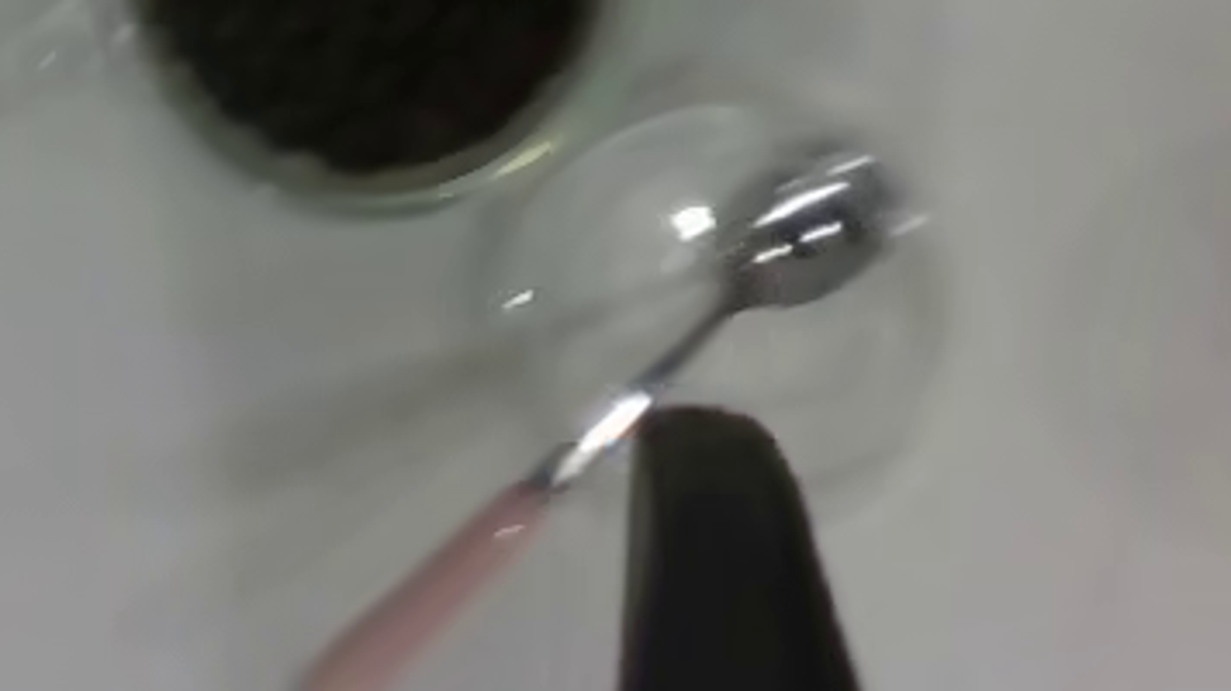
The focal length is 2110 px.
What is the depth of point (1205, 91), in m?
0.416
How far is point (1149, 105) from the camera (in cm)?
41.7
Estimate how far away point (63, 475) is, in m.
0.437
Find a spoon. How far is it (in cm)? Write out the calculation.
Location: (824, 215)
Endpoints: (301, 678), (880, 170)
Size in pixels = sqrt((880 - 301)**2 + (678 - 170)**2) = 770 px
Physical size ~ 15.8 cm
Depth = focal length * physical size / size in pixels = 2110 * 15.8 / 770 = 43.3 cm
